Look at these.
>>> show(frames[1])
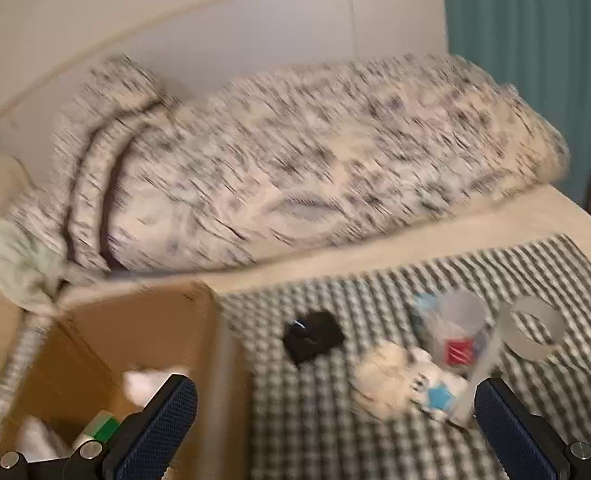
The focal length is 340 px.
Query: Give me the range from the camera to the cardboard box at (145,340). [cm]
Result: Approx. 35.6 centimetres.
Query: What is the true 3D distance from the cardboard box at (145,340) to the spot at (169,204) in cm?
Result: Approx. 24.5 centimetres.
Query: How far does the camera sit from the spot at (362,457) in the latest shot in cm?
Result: Approx. 27.0 centimetres.
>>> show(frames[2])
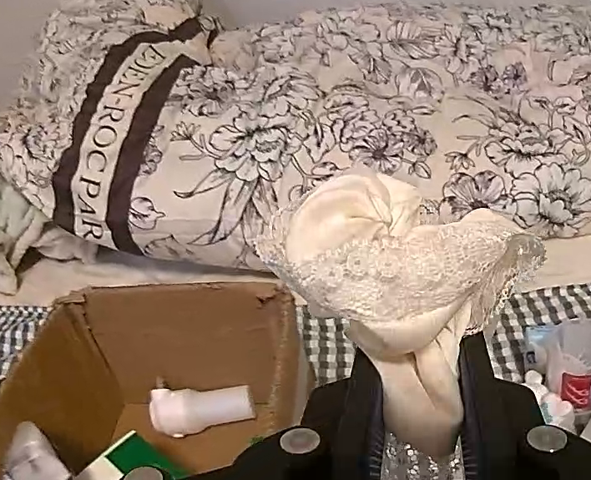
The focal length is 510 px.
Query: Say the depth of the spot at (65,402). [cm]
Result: Approx. 42.3 centimetres.
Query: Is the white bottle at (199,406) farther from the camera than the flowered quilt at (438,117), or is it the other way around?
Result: The flowered quilt.
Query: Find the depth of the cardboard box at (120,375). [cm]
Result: Approx. 49.7 centimetres.
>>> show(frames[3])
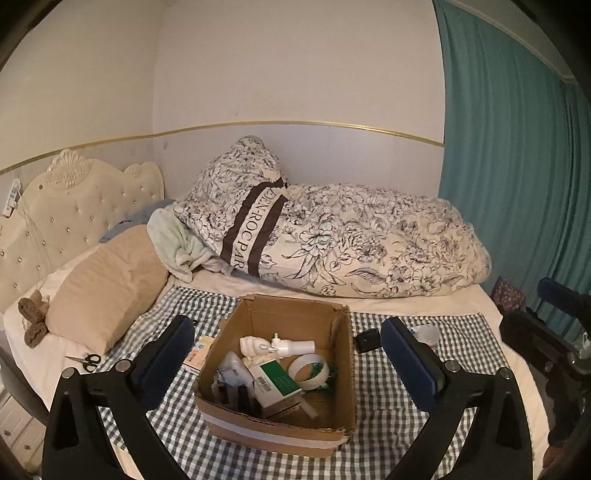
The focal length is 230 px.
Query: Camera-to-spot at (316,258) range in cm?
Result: Approx. 67.5 centimetres.
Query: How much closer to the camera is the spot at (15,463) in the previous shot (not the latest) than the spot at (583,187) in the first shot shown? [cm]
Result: 100.7 centimetres.
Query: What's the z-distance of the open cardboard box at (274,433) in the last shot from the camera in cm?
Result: Approx. 22.7 centimetres.
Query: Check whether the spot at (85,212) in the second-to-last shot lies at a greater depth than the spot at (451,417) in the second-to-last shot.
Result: Yes.
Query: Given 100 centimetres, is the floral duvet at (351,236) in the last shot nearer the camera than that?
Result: Yes.
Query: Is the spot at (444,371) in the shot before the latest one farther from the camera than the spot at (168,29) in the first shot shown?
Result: No.
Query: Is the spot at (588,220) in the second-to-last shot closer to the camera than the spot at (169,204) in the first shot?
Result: No.
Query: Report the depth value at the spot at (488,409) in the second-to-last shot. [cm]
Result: Approx. 8.5 centimetres.
